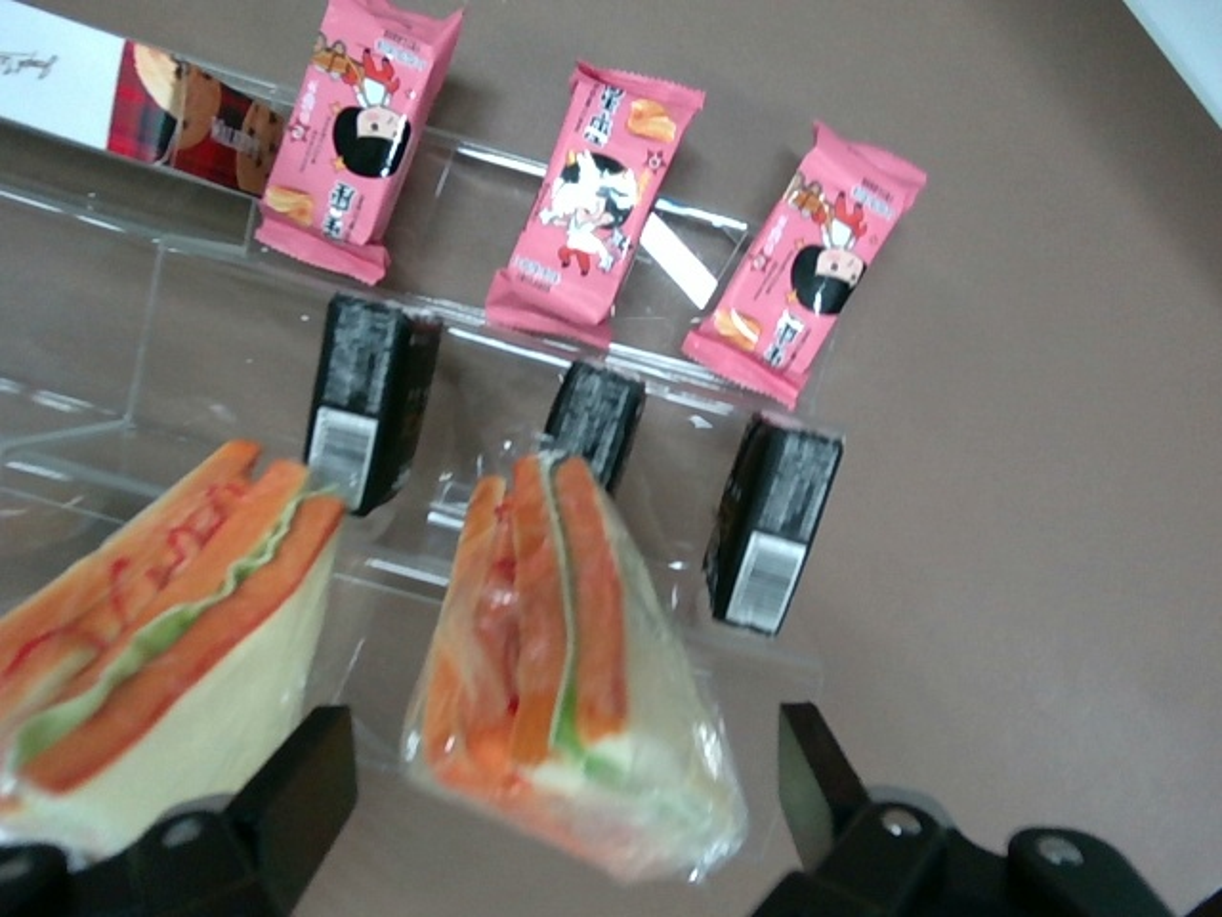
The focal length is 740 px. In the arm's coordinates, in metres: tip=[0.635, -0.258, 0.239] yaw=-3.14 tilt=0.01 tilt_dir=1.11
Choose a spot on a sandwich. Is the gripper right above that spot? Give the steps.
Sandwich: pixel (566, 671)
Where the gripper would land: (573, 712)
Gap right in the picture ≈ -0.001 m
Gap up in the picture ≈ 0.010 m
Picture right, in the arm's axes = (cos(yaw), sin(yaw)) = (cos(-3.14), sin(-3.14)) = (-1.000, -0.002)
Picture up, in the arm's axes = (-sin(yaw), cos(yaw)) = (0.002, -1.000)
Move = gap right * picture right + gap up * picture up = -0.001 * (-1.000, -0.002) + 0.010 * (0.002, -1.000) = (0.001, -0.010) m
Target = tip + move = (0.635, -0.258) + (0.001, -0.010) = (0.636, -0.268) m
Distance to move = sqrt(0.001^2 + (-0.010)^2) = 0.010 m
Lined up (within 0.02 m)? 0.010 < 0.02, so yes
